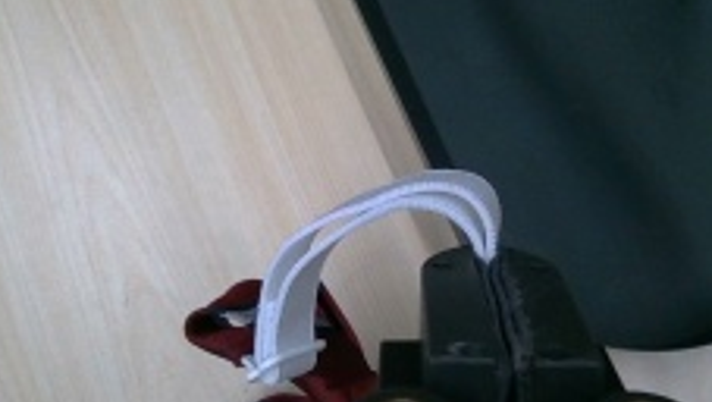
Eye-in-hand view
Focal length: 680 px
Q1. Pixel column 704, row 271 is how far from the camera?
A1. Approx. 0.258 meters.

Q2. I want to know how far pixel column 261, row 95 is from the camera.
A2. Approx. 0.294 meters.

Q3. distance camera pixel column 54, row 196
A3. Approx. 0.294 meters.

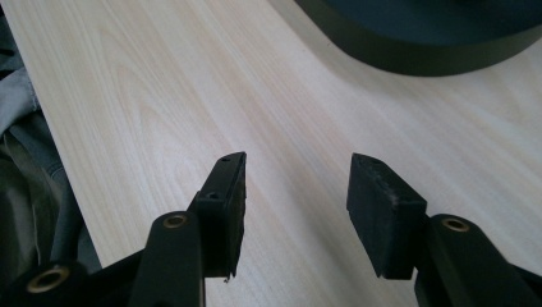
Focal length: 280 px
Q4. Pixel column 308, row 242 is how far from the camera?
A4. Approx. 0.146 meters.

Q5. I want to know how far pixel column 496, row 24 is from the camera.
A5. Approx. 0.151 meters.

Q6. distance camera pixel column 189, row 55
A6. Approx. 0.193 meters.

